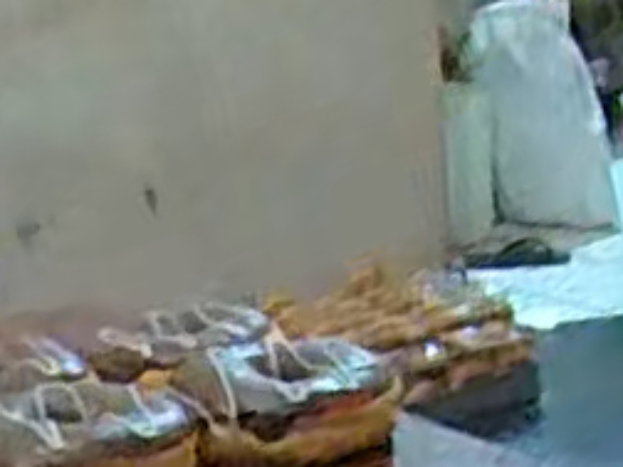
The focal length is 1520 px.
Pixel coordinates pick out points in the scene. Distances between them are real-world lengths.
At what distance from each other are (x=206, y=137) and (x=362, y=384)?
1.855 metres

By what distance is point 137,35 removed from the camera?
238.1 centimetres

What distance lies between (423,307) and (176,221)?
1.413ft

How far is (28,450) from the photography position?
0.558 meters

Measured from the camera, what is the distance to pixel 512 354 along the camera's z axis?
2378 mm

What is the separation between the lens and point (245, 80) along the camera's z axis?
8.024 feet

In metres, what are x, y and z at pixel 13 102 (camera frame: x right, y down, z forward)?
(-0.436, -0.192, 2.307)

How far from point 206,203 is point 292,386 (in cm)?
188.8

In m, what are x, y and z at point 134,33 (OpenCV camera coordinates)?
(-0.268, -0.305, 2.380)

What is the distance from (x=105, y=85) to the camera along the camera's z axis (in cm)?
237.6

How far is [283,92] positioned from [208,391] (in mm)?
1883

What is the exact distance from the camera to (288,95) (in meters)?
2.472

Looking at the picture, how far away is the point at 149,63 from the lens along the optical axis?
2.398 metres

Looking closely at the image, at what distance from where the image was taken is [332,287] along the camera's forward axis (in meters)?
2.539

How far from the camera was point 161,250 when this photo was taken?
2.469 metres

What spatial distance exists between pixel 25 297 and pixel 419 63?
2.404 ft

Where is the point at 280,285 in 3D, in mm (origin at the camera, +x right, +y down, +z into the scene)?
(-50, 86, 2526)
